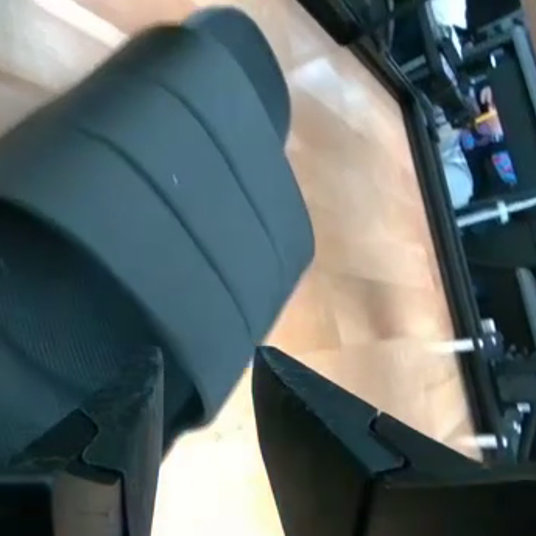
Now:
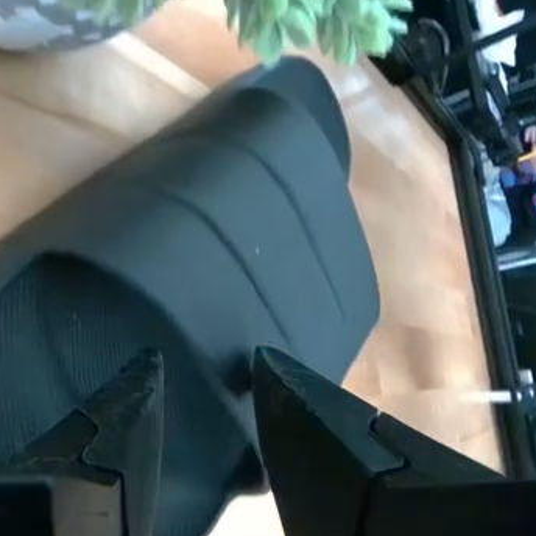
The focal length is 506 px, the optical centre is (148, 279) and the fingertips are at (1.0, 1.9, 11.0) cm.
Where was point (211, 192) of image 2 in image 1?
[126, 126]
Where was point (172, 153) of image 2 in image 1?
[88, 90]
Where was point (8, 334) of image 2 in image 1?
out of view
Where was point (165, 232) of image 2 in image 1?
[82, 167]
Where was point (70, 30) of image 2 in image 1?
out of view
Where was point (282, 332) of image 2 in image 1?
[214, 267]
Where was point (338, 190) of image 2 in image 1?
[263, 131]
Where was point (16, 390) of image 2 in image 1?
out of view
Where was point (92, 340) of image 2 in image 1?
[21, 285]
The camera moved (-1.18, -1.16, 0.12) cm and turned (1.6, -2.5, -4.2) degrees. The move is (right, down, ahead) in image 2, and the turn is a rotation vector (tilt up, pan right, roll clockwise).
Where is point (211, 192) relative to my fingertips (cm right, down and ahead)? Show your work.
In image 1: (126, 126)
Lens distortion: small
With the camera's turn undone = (126, 126) rotated by (-1.6, 2.5, 4.2) degrees = (159, 141)
Disparity in x = 159 - 211 = -52 px
Pixels from centre = 159 - 148 = 11 px
Depth = (focal length * move right - pixels from centre * move ahead) / disparity = (506 * (-1.18) - 11 * 0.12) / (-52) = (-597.08 - 1.32) / (-52) = -598.4 / (-52) = 11.5 cm
Right of the camera = (x - centre x) * depth / focal length = (211 - 148) * 11.5 / 506 = 1.4 cm
Down from the camera = (y - centre y) * depth / focal length = (192 - 279) * 11.5 / 506 = -2.0 cm
From the fingertips = (right, down, depth) - fingertips = (1.4, -2.0, 11.5) - (1.0, 1.9, 11.0) = (0.4, -3.9, 0.5) cm
Would closing now pinch that exact spot? no
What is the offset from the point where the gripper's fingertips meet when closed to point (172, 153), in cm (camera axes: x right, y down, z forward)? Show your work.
In image 1: (88, 90)
Lens distortion: small
With the camera's turn undone = (88, 90) rotated by (-1.6, 2.5, 4.2) degrees = (124, 104)
Disparity in y = 104 - 153 = -49 px
Pixels from centre = 104 - 279 = -175 px
Depth = (focal length * move down - pixels from centre * move ahead) / disparity = (506 * (-1.16) - (-175) * 0.12) / (-49) = (-586.96 - (-21)) / (-49) = -565.96 / (-49) = 11.6 cm
Right of the camera = (x - centre x) * depth / focal length = (172 - 148) * 11.6 / 506 = 0.6 cm
Down from the camera = (y - centre y) * depth / focal length = (153 - 279) * 11.6 / 506 = -2.9 cm
From the fingertips = (right, down, depth) - fingertips = (0.6, -2.9, 11.6) - (1.0, 1.9, 11.0) = (-0.4, -4.8, 0.6) cm
Would closing now pinch that exact spot? no
